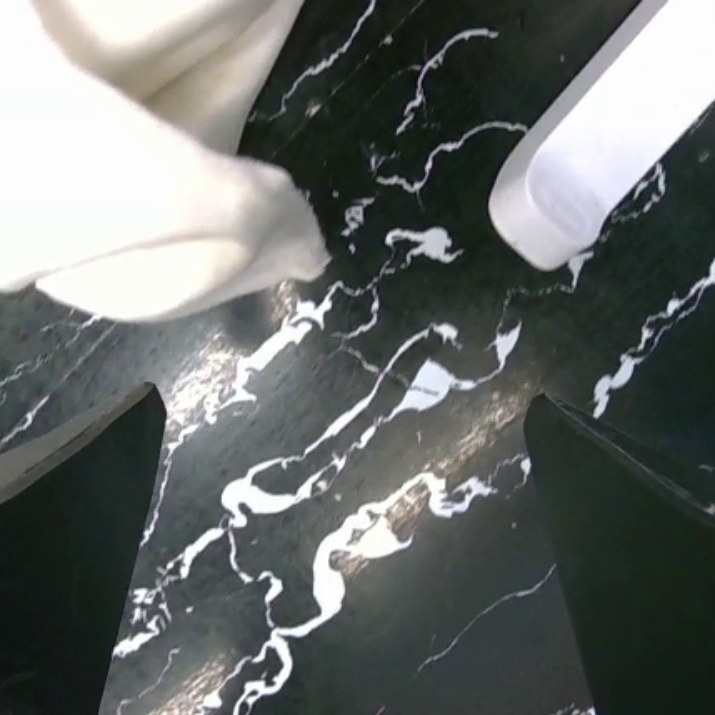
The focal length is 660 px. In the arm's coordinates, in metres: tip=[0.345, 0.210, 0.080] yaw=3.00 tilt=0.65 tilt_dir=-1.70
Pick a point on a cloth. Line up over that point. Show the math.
Cloth: at (32, 85)
Where the gripper would land: (342, 335)
Gap right in the picture: about -0.066 m
Gap up in the picture: about 0.070 m
Picture right, in the arm's axes = (cos(yaw), sin(yaw)) = (cos(3.00), sin(3.00)) = (-0.990, 0.141)
Picture up, in the arm's axes = (-sin(yaw), cos(yaw)) = (-0.141, -0.990)
Move = gap right * picture right + gap up * picture up = -0.066 * (-0.990, 0.141) + 0.070 * (-0.141, -0.990) = (0.055, -0.079) m
Target = tip + move = (0.345, 0.210) + (0.055, -0.079) = (0.400, 0.131) m
Length of the move = sqrt(0.055^2 + (-0.079)^2) = 0.096 m
Already lined up (within 0.02 m)? 0.096 >= 0.02, so no
